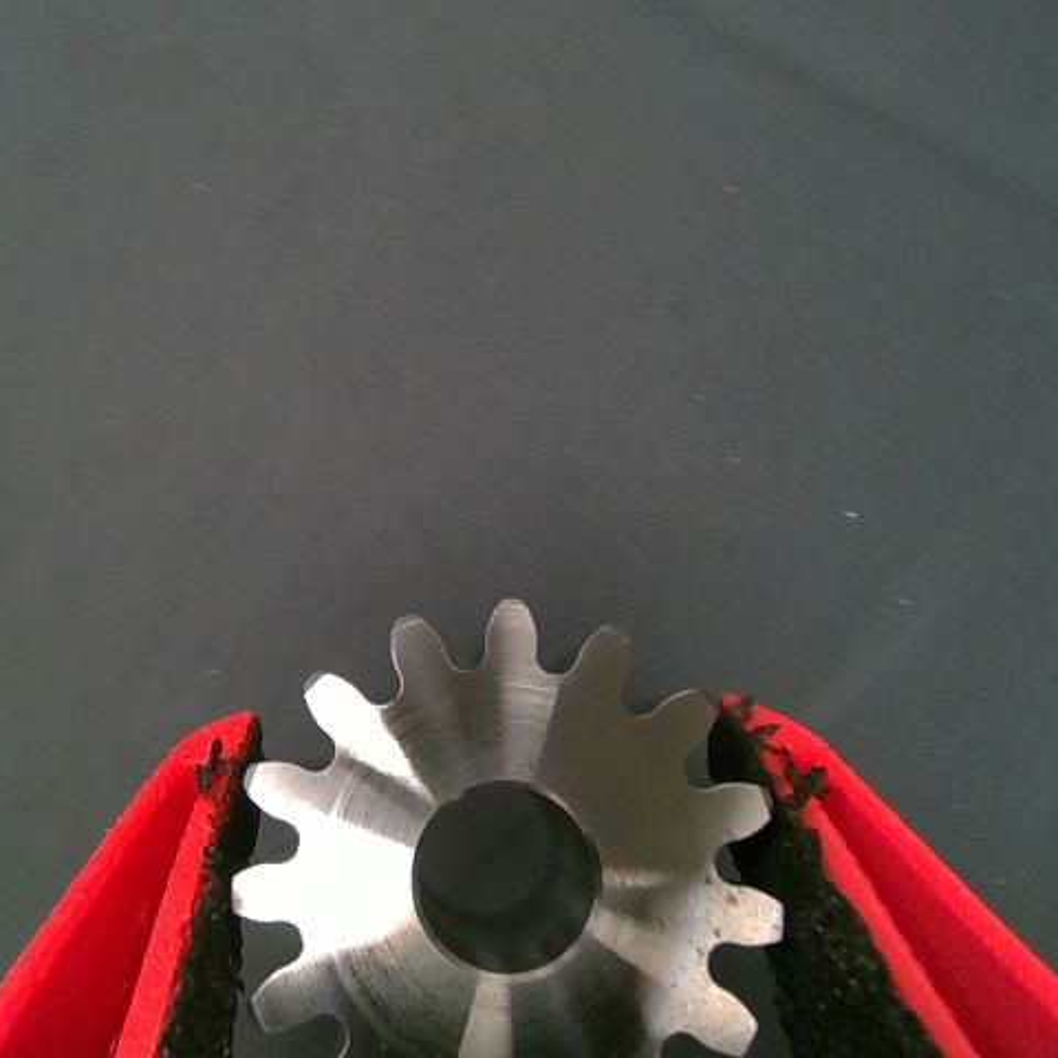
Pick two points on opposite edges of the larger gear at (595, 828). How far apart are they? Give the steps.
Real size ≈ 4.1 cm
Endpoints: (296, 828), (757, 828)
Size in pixels = 757 − 296 = 461 px
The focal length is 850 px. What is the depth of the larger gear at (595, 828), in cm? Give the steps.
Distance from the camera = focal length × real size ÷ size in pixels = 850 × 4.1 ÷ 461 = 7.6 cm
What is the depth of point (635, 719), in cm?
7.7
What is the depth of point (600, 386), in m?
0.163
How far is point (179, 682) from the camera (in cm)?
15.8
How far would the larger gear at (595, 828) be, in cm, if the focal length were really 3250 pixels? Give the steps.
Distance from the camera = focal length × real size ÷ size in pixels = 3250 × 4.1 ÷ 461 = 28.9 cm
